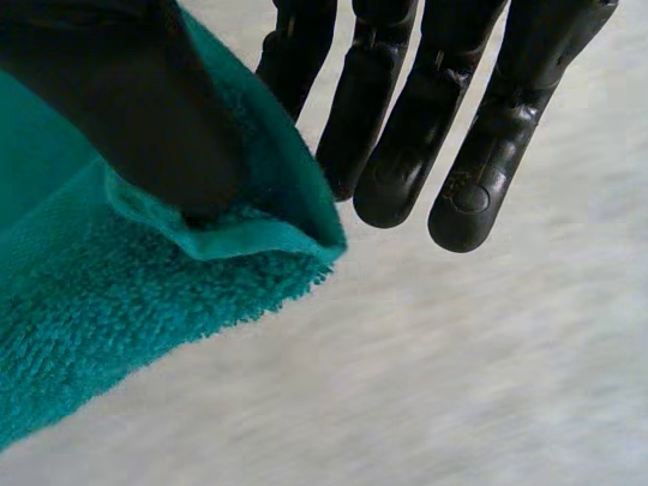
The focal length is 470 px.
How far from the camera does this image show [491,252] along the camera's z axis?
2.099ft

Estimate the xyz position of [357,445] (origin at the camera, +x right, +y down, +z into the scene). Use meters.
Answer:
(0.040, 0.245, 0.573)

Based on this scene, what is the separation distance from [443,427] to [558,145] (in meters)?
0.42

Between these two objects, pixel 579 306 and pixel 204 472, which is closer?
pixel 204 472

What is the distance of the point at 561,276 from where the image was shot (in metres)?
0.67

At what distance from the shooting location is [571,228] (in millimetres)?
679

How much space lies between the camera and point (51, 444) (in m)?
0.48

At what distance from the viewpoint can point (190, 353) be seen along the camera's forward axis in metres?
0.53

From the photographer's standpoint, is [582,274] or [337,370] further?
[582,274]

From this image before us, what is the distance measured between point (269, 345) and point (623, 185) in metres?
0.57

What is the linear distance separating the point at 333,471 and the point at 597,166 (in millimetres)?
566

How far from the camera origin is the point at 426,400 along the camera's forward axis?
23.68 inches

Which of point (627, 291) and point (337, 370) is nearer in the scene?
point (337, 370)

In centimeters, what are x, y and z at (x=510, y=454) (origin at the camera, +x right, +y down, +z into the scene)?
(24.8, 28.1, 63.1)

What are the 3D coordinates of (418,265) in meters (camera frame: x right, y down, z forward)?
(0.120, 0.029, 0.608)

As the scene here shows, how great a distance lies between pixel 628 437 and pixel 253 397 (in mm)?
550

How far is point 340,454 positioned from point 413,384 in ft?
0.40

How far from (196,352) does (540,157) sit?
0.53m

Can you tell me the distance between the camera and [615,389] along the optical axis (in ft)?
2.25

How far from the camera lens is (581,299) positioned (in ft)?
2.22

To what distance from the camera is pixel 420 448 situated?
23.46 inches
